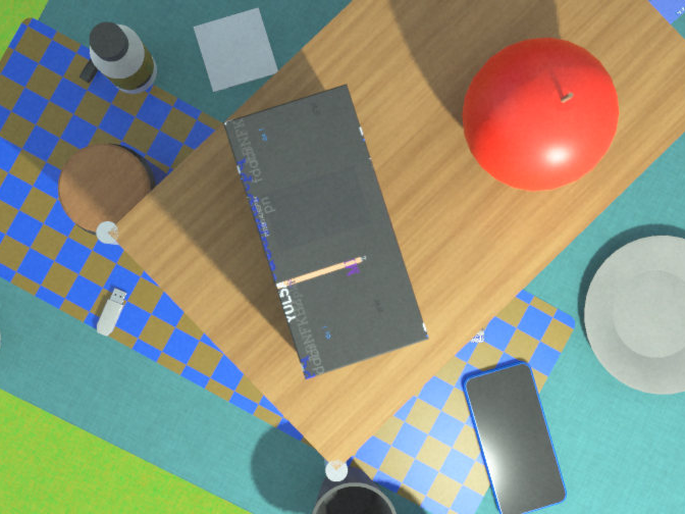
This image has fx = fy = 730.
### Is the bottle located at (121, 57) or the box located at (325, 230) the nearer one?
box

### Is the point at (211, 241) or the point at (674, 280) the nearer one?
point at (211, 241)

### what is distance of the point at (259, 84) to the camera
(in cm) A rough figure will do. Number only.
71

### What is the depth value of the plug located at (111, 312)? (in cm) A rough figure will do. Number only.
69

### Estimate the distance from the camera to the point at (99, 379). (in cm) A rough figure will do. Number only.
70

